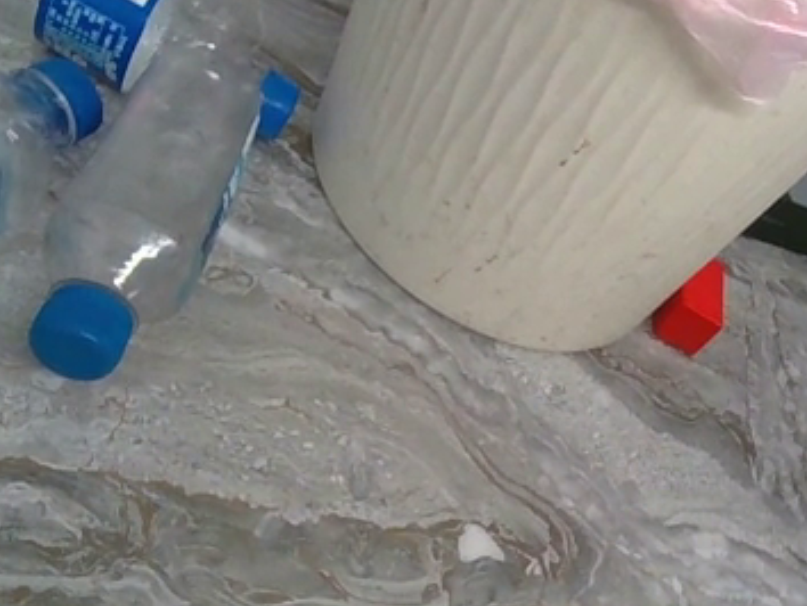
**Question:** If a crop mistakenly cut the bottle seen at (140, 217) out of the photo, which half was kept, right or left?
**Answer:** Right.

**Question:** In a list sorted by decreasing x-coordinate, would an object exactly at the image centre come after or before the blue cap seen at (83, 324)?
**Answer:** Before.

